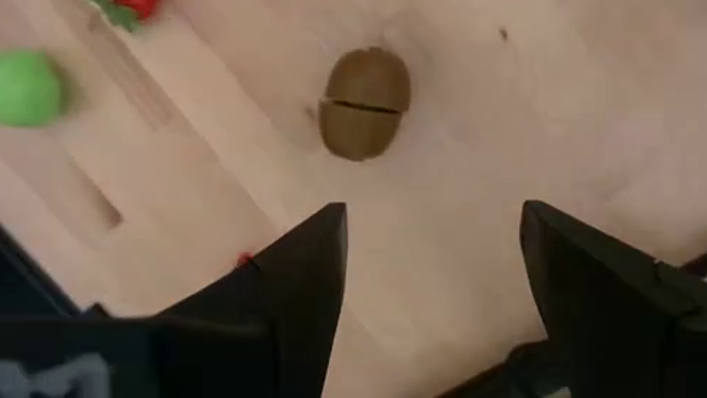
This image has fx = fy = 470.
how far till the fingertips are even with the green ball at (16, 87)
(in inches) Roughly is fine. 7 in
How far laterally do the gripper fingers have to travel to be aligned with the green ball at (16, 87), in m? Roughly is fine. 0.24 m to the left
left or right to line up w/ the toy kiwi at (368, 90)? left
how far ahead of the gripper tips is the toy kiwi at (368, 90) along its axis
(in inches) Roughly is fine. 6 in
